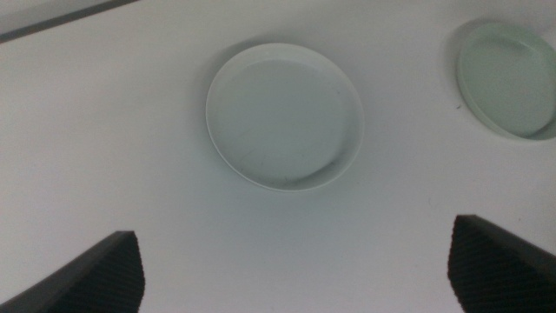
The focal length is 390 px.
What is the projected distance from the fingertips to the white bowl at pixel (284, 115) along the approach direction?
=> 36 centimeters
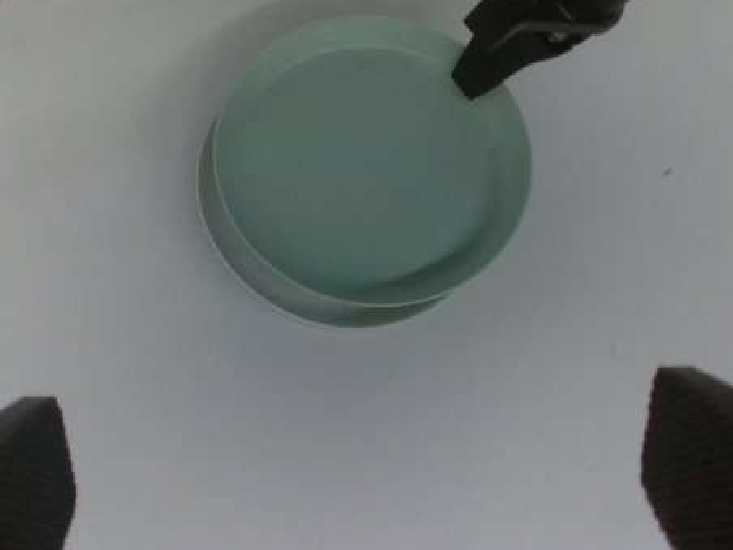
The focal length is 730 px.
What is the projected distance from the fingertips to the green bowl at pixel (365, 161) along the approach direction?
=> 38 centimeters
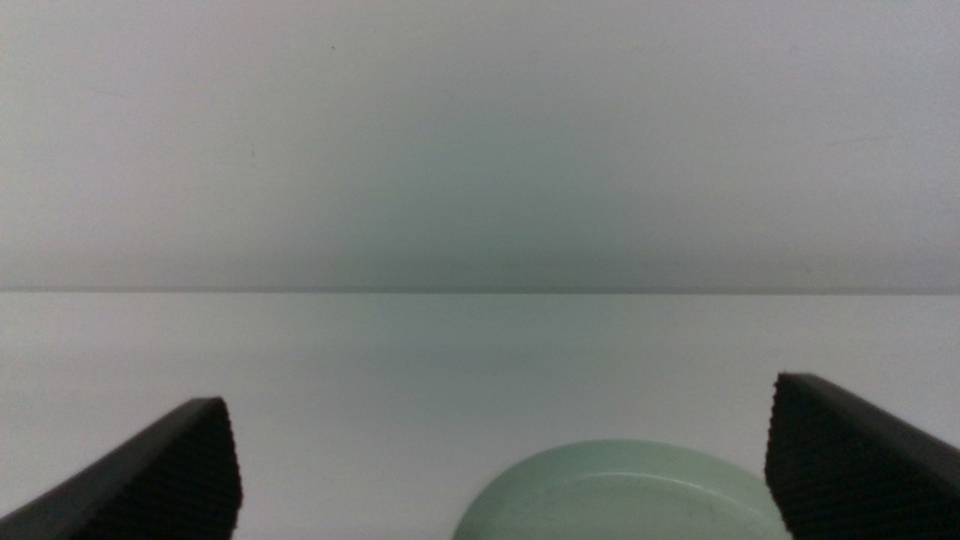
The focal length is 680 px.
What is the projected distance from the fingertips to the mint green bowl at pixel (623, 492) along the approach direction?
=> 23 centimeters
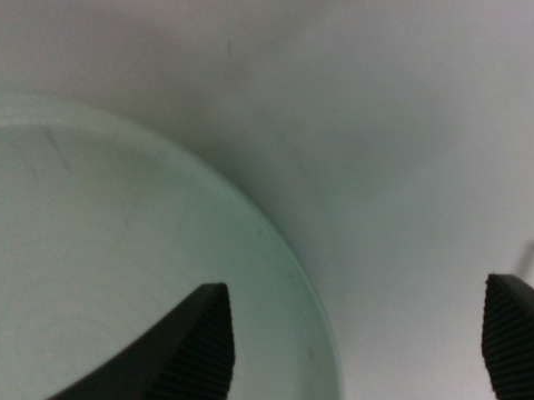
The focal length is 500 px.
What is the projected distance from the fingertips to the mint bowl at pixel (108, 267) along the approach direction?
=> 6 centimeters
